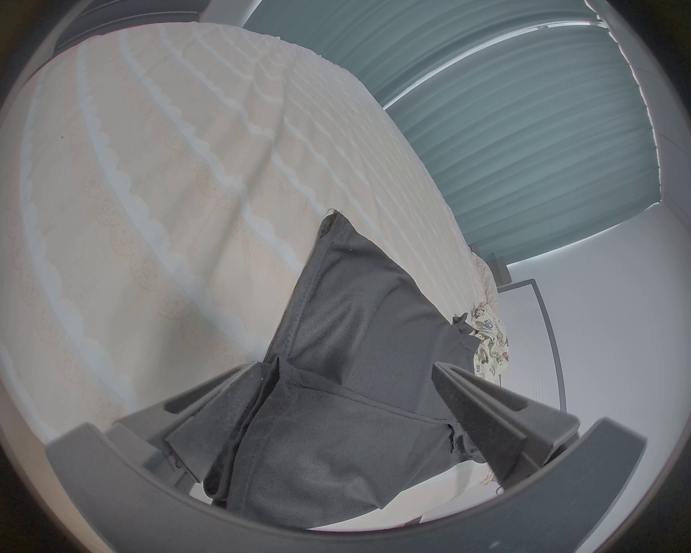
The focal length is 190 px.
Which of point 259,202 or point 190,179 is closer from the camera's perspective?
point 190,179

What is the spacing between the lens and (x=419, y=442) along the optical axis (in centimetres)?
20.7

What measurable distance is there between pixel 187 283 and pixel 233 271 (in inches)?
1.31

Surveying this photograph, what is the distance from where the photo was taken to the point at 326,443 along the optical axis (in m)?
0.119

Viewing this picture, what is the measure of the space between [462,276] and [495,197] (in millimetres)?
1092

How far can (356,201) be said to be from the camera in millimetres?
272

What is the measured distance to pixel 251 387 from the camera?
83 mm

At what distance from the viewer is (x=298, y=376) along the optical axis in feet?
0.415

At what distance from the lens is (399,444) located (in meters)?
0.178

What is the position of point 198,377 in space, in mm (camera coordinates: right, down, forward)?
(-89, 61, 87)

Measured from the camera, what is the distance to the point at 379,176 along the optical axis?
14.66 inches

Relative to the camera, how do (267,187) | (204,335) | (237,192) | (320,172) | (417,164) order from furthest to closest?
(417,164) > (320,172) > (267,187) > (237,192) > (204,335)

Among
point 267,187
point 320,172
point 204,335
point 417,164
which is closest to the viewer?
point 204,335

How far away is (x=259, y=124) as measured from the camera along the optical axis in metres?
0.172

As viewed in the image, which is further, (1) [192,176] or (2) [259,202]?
(2) [259,202]

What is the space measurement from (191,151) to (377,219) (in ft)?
0.871

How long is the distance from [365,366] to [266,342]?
0.105 meters

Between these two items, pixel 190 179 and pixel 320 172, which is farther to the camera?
pixel 320 172

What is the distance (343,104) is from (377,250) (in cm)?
47.9

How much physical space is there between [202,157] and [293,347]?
0.180 meters

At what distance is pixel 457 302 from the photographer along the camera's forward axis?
21.02 inches

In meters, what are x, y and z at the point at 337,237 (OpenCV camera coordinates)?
(-0.008, -0.041, 0.193)

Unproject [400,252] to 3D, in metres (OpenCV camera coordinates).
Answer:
(0.099, -0.044, 0.325)
